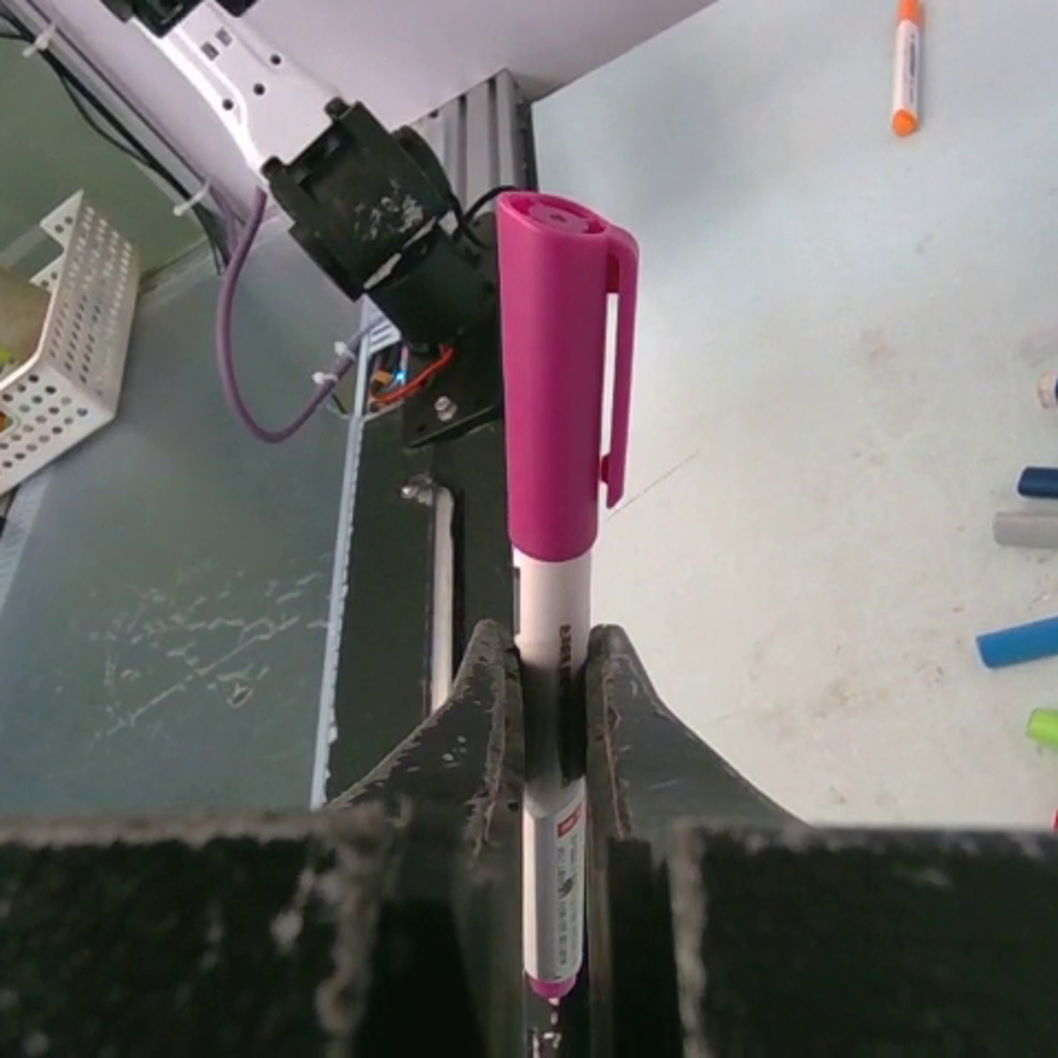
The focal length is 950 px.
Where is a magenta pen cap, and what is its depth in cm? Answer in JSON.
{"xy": [565, 252], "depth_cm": 9.3}
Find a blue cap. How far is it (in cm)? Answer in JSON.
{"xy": [1032, 640], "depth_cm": 32.9}
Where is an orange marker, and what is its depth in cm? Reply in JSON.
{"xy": [902, 89], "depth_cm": 52.1}
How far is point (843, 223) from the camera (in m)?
0.501
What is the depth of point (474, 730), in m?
0.100
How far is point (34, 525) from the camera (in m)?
0.772
